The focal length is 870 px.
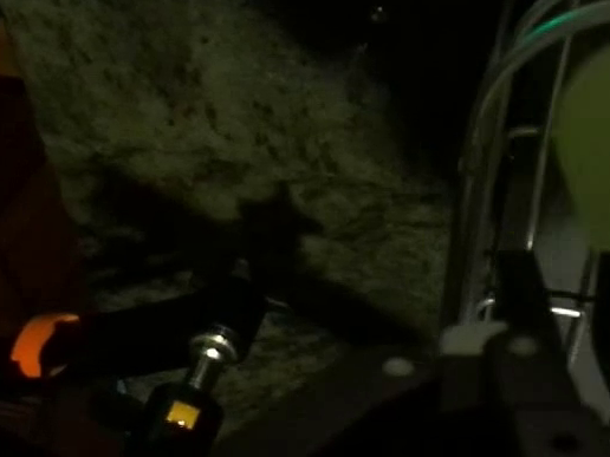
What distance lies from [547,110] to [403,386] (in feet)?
0.66

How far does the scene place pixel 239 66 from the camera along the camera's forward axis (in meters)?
0.38

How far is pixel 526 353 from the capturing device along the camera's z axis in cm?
12.3

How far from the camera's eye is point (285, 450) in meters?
0.10

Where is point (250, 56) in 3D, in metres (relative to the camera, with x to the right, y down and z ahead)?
(-0.023, -0.075, 0.379)

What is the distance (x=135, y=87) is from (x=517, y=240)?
0.19 metres

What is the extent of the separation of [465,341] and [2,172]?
4.930 ft

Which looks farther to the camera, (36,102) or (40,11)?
(36,102)

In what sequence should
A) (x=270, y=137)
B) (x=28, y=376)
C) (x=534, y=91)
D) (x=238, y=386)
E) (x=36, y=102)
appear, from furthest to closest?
(x=238, y=386) > (x=36, y=102) > (x=270, y=137) > (x=28, y=376) > (x=534, y=91)

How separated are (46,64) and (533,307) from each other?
33.1 centimetres

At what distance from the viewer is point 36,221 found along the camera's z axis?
147.4cm

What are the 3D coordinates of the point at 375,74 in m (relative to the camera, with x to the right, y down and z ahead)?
(0.030, -0.065, 0.366)

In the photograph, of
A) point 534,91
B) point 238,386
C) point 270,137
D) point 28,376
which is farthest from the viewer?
point 238,386

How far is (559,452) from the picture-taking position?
0.305ft

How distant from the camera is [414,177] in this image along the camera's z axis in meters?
0.40

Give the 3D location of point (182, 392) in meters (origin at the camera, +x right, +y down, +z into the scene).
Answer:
(-0.042, 0.058, 0.314)

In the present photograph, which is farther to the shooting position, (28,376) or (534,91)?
(28,376)

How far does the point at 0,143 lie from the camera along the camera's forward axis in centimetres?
158.0

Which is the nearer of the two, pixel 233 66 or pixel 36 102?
pixel 233 66

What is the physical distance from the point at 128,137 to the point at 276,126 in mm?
79

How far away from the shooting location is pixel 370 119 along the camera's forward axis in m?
0.38

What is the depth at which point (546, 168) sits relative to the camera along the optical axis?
12.28 inches

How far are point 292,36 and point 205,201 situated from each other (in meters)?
0.12
